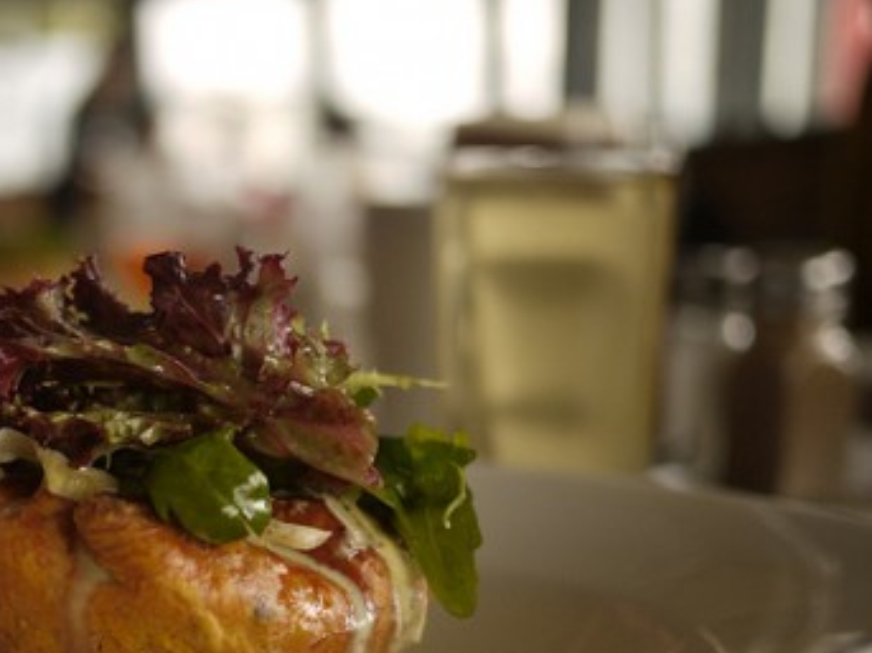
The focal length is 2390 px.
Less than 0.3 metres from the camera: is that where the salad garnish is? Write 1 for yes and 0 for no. 0
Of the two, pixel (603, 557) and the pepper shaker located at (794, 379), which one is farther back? pepper shaker located at (794, 379)
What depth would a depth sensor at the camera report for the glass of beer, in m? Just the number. 0.777
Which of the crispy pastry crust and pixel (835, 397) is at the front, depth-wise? crispy pastry crust
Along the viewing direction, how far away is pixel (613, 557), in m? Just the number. 0.564
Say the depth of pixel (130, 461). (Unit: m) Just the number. 0.484
